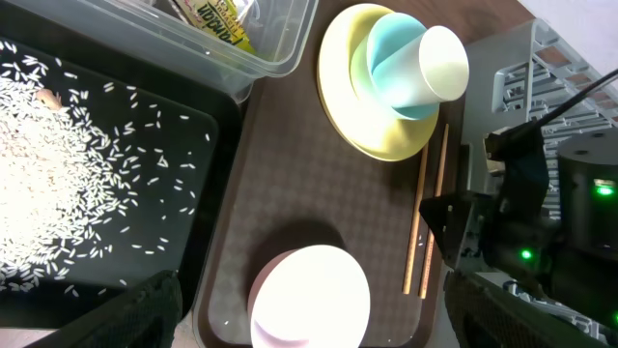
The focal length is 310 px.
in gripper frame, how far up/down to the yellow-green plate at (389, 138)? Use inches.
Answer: down 2.3
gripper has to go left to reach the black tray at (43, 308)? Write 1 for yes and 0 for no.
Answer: 1
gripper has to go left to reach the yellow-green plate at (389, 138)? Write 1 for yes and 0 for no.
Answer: 0
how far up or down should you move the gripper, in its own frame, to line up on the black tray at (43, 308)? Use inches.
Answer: down 4.2
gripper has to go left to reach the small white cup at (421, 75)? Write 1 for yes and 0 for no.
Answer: 0
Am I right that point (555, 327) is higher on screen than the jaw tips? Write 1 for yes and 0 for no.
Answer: 0
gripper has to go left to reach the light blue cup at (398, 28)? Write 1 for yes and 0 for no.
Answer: 0
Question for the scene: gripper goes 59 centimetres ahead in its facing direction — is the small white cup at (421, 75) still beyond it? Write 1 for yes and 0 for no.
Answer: 0
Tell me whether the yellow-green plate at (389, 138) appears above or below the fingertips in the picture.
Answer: above
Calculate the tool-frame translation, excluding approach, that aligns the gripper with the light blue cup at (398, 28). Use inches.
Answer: right 3.9; up 2.6
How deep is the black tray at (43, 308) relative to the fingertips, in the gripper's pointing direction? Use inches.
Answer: 3.2
